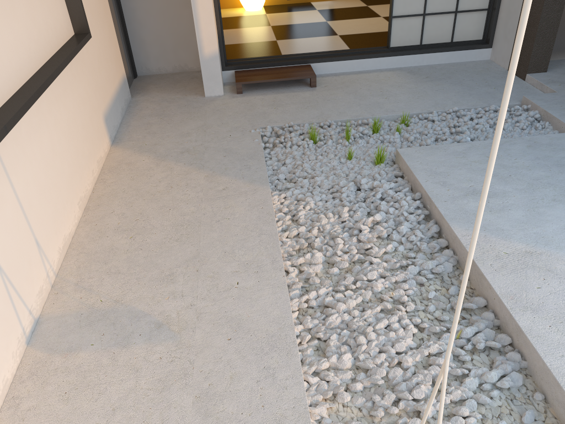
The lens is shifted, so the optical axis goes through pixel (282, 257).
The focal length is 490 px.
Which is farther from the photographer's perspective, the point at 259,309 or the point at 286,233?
the point at 286,233

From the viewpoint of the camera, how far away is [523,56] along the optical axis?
412cm

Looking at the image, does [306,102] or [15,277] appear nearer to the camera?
[15,277]

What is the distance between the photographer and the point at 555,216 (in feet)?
7.85

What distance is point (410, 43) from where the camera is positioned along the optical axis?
181 inches

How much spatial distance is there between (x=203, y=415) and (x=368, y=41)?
440 centimetres

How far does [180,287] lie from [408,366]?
1.04 m

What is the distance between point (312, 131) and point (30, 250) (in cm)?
199

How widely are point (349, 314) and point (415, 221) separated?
794 millimetres

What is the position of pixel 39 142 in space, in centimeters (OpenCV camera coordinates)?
(-114, -54, 229)

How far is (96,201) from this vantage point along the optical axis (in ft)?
9.42

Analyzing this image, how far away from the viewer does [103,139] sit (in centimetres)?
334

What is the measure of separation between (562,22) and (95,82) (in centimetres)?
396

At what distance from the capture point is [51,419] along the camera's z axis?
1679 mm

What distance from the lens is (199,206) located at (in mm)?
2763

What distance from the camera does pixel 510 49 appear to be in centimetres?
431

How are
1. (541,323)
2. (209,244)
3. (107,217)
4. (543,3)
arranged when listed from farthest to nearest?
(543,3) → (107,217) → (209,244) → (541,323)

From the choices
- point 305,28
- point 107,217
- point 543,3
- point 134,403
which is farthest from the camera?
point 305,28

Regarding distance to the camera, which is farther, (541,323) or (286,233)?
(286,233)

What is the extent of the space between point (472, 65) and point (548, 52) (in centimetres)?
69

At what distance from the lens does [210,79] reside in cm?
416

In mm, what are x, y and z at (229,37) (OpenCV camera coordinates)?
(-586, -2422, 5359)

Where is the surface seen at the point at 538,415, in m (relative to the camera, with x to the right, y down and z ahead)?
(0.87, 0.53, 1.65)
